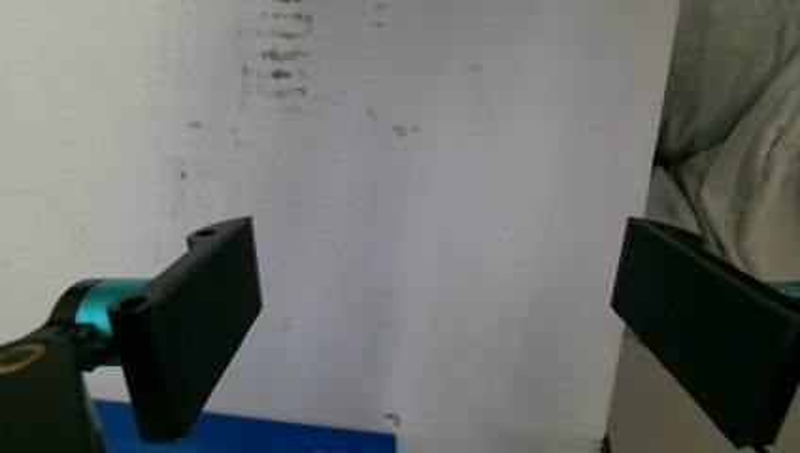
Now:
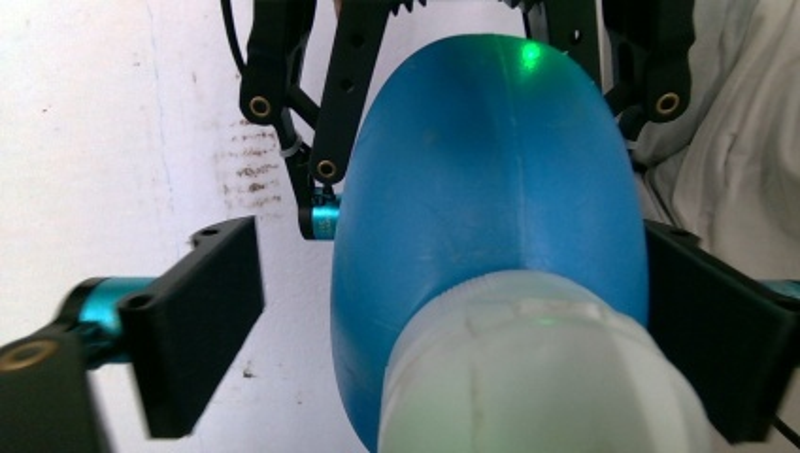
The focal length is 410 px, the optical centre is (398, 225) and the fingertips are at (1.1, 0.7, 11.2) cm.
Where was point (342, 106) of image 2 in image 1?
out of view
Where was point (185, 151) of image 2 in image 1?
[206, 20]
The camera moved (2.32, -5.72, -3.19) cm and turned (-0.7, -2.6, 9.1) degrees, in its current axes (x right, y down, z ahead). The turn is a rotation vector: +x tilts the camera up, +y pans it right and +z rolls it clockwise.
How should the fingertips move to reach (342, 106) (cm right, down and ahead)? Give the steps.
In image 1: out of view, so can't triangulate
Estimated depth ≈ 12.6 cm
Right of the camera = (x − centre x) × depth ÷ focal length = (342 − 398) × 12.6 ÷ 410 = -1.7 cm
Down from the camera = (y − centre y) × depth ÷ focal length = (106 − 225) × 12.6 ÷ 410 = -3.7 cm
Offset = (right, down, depth) − fingertips = (-1.7, -3.7, 12.6) − (1.1, 0.7, 11.2) = (-2.8, -4.4, 1.4) cm
Between the fingers? no
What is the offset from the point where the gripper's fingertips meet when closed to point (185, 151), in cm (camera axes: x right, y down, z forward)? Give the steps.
In image 1: (206, 20)
Lens distortion: small
Without the rotation = (206, 20) rotated by (0.7, 2.6, -9.1) degrees = (198, 49)
Disparity in y = 49 − 151 = -102 px
Pixels from centre = 49 − 225 = -176 px
Depth = (focal length × move down − pixels from centre × move ahead) ÷ disparity = (410 × (-5.72) − (-176) × (-3.19)) ÷ (-102) = (-2345.2 − 561.44) ÷ (-102) = -2906.64 ÷ (-102) = 28.5 cm
Right of the camera = (x − centre x) × depth ÷ focal length = (185 − 398) × 28.5 ÷ 410 = -14.8 cm
Down from the camera = (y − centre y) × depth ÷ focal length = (151 − 225) × 28.5 ÷ 410 = -5.1 cm
Offset = (right, down, depth) − fingertips = (-14.8, -5.1, 28.5) − (1.1, 0.7, 11.2) = (-15.9, -5.8, 17.3) cm
Between the fingers? no
